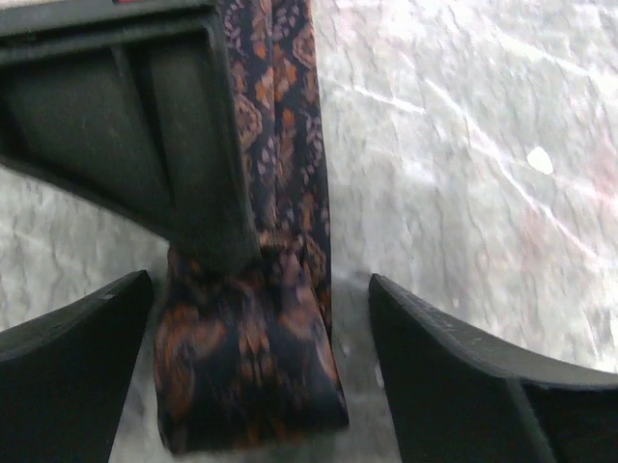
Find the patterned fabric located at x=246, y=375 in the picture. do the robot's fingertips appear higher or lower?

The robot's fingertips are higher in the picture.

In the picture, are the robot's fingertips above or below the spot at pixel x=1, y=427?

The robot's fingertips appear above the spot at pixel x=1, y=427 in the picture.

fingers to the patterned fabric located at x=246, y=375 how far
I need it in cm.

Distance is 3.5cm.

